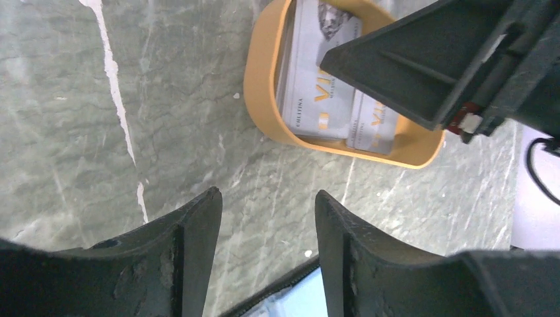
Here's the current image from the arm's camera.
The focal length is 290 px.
Input: Estimate depth: point x=53, y=69. Measure in millimeters. Answer in JSON.
Output: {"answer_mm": 135}
Input: Which is farther from the spot the photo was taken from, point x=92, y=39 or point x=483, y=236? Answer in JSON.
Output: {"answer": "point x=483, y=236"}
Input: How far do you reckon point x=372, y=222 is from point x=92, y=39, in millimeters? Answer in JSON.
Output: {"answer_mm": 270}
Input: Could you estimate how far point x=372, y=222 is from the camera, in millimeters? Answer in JSON.
Output: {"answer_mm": 290}
Input: What is the depth value of point x=141, y=117, in millimeters? Answer in JSON.
Output: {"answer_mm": 159}
Input: What's the depth of point x=473, y=148 in this frame, in millimeters? Answer in JSON.
Output: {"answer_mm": 393}
Input: Length of the straight line joining point x=141, y=117 and point x=473, y=148, in millimeters? Answer in JSON.
Output: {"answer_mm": 420}
Input: Checking: how far is point x=106, y=20 from my camera right now, in millimeters? Answer in JSON.
Output: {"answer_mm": 144}
